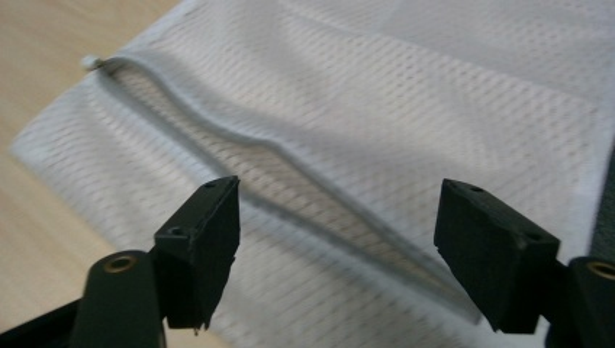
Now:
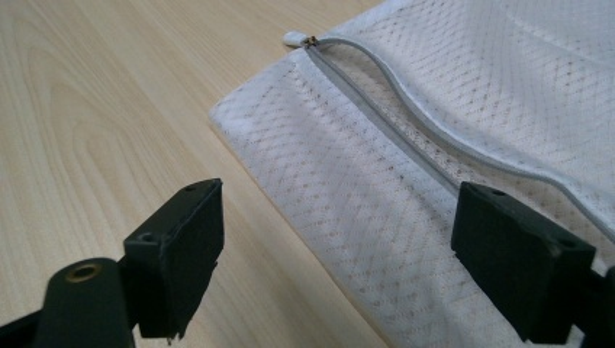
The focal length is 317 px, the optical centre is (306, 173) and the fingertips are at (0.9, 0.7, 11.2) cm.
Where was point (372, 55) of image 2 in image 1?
[145, 67]
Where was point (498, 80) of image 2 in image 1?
[260, 63]
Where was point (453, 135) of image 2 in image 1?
[214, 121]
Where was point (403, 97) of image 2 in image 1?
[173, 99]
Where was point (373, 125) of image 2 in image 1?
[153, 127]
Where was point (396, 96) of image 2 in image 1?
[170, 98]
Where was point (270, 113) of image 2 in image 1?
[62, 138]
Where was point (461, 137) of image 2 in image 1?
[223, 120]
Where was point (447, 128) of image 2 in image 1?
[213, 115]
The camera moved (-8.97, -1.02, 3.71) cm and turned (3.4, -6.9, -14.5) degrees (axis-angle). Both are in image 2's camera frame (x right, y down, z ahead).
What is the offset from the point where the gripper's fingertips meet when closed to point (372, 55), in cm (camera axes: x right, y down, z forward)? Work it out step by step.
In image 1: (145, 67)
Lens distortion: small
Corrected for the turn = (145, 67) rotated by (-3.4, 6.9, 14.5) degrees = (219, 62)
Parallax in x = 219 - 372 = -153 px
Pixels from centre = 219 - 306 = -87 px
Depth = (focal length * move right - pixels from centre * move ahead) / parallax = (317 * (-8.97) - (-87) * 3.71) / (-153) = (-2843.49 - (-322.77)) / (-153) = -2520.72 / (-153) = 16.5 cm
Right of the camera = (x - centre x) * depth / focal length = (372 - 306) * 16.5 / 317 = 3.4 cm
Down from the camera = (y - centre y) * depth / focal length = (55 - 173) * 16.5 / 317 = -6.1 cm
From the fingertips = (right, down, depth) - fingertips = (3.4, -6.1, 16.5) - (0.9, 0.7, 11.2) = (2.5, -6.8, 5.3) cm
Between the fingers? no
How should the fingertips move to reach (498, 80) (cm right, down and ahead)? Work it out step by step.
In image 1: (260, 63)
Lens distortion: small
Corrected for the turn = (260, 63) rotated by (-3.4, 6.9, 14.5) degrees = (324, 81)
Parallax in x = 324 - 498 = -174 px
Pixels from centre = 324 - 306 = 18 px
Depth = (focal length * move right - pixels from centre * move ahead) / parallax = (317 * (-8.97) - 18 * 3.71) / (-174) = (-2843.49 - 66.78) / (-174) = -2910.27 / (-174) = 16.7 cm
Right of the camera = (x - centre x) * depth / focal length = (498 - 306) * 16.7 / 317 = 10.1 cm
Down from the camera = (y - centre y) * depth / focal length = (80 - 173) * 16.7 / 317 = -4.9 cm
From the fingertips = (right, down, depth) - fingertips = (10.1, -4.9, 16.7) - (0.9, 0.7, 11.2) = (9.2, -5.6, 5.5) cm
Between the fingers? no
